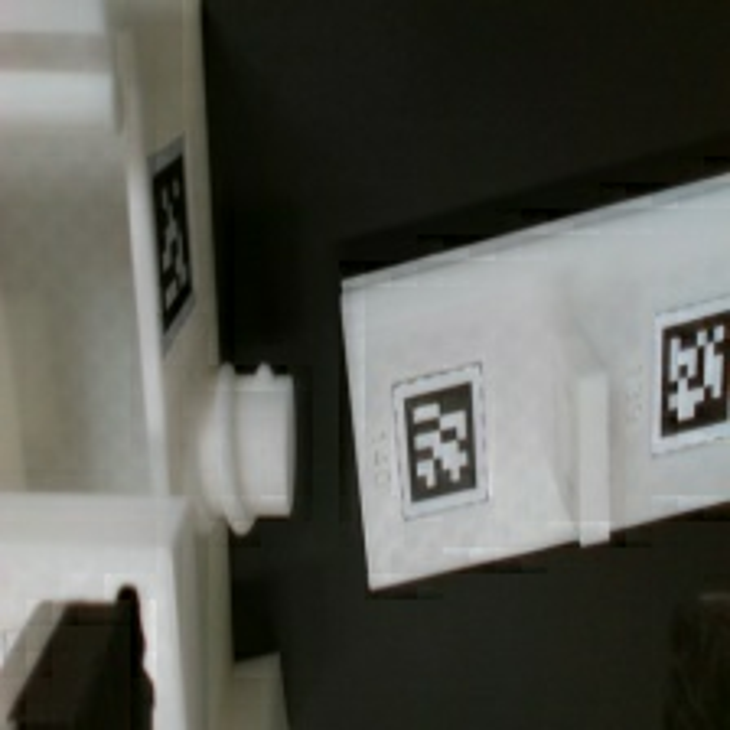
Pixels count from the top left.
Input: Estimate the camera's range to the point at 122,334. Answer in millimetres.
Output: Looks like 156 millimetres.
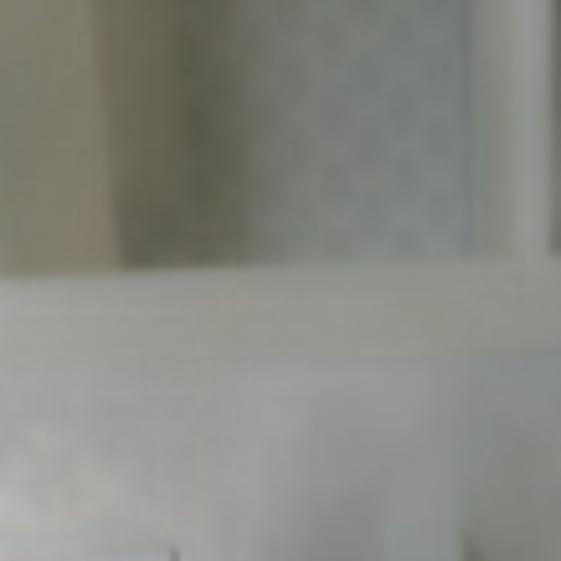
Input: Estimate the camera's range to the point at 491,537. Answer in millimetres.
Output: Looks like 71 millimetres.
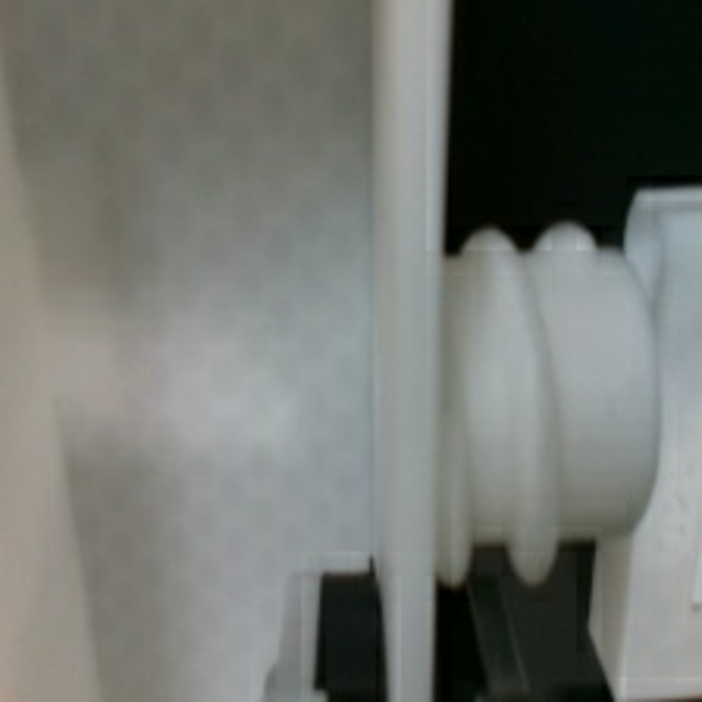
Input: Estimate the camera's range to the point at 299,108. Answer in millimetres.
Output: Looks like 94 millimetres.
